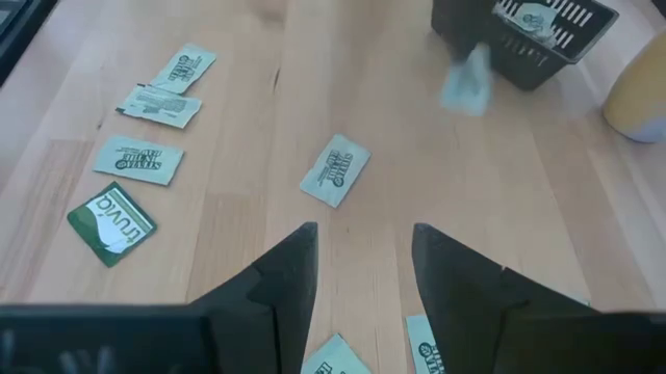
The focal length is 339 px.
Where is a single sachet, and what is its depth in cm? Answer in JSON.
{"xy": [335, 168], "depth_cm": 27.5}
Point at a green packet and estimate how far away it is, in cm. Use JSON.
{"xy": [111, 220], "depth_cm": 23.5}
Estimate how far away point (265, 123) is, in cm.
29.1
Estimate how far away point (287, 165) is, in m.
0.272
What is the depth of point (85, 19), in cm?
33.4
